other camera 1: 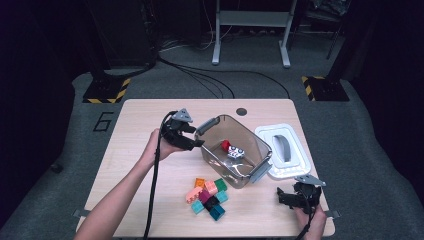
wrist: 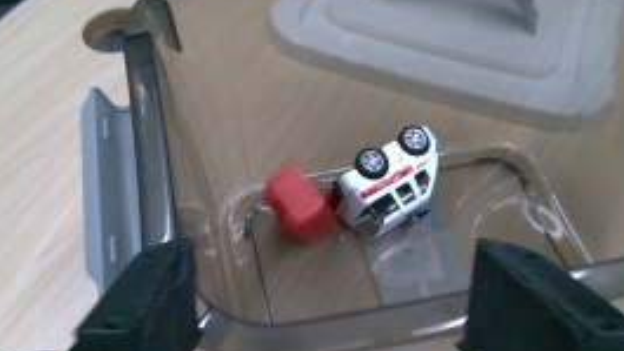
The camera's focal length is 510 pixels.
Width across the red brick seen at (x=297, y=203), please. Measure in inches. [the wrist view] Maybe 1.1 inches.
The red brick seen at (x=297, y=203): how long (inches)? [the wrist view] close to 1.8 inches
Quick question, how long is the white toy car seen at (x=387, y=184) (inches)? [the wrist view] Looks like 2.3 inches.
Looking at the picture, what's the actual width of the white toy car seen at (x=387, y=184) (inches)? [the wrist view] 1.6 inches
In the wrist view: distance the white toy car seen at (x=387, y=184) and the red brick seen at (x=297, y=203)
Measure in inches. Somewhere around 1.9 inches.
